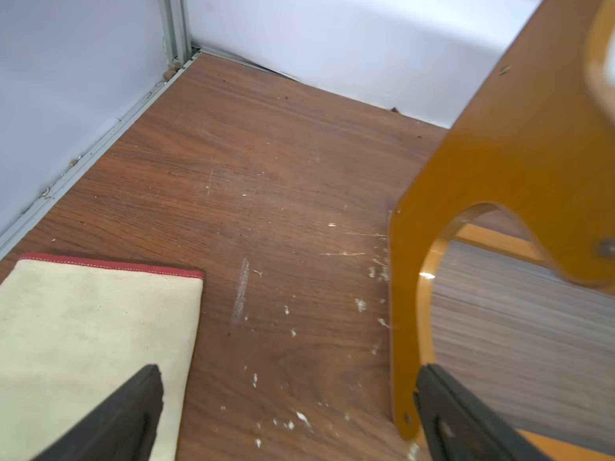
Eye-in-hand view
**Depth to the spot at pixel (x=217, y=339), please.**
19.3 cm.

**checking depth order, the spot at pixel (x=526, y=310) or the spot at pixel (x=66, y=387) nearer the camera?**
The spot at pixel (x=66, y=387).

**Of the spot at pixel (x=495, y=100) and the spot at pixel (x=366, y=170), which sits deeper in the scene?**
The spot at pixel (x=366, y=170).

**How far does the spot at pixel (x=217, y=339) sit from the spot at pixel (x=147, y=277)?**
7.0 cm.

